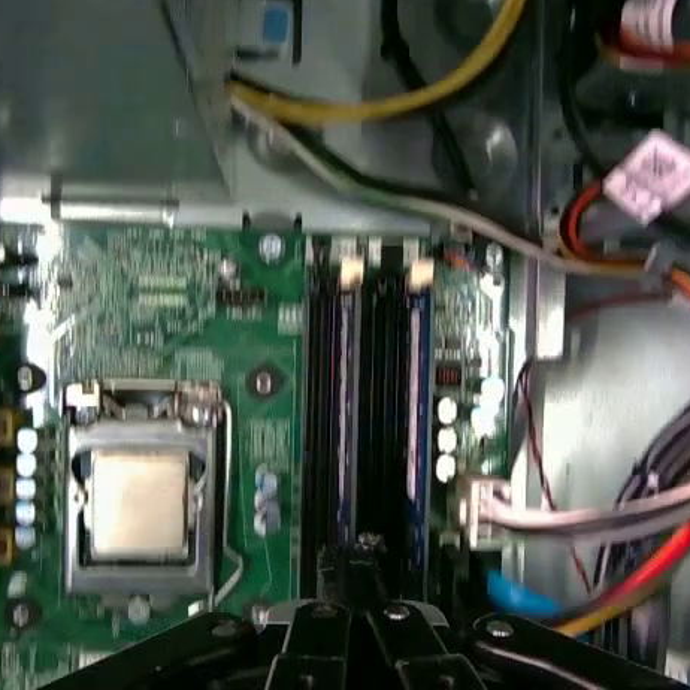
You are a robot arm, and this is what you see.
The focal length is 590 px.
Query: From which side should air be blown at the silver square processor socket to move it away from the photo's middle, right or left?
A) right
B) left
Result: A) right
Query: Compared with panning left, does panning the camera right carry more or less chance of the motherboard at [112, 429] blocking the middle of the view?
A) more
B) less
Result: B) less
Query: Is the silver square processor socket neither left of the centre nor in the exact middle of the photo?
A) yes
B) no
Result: B) no
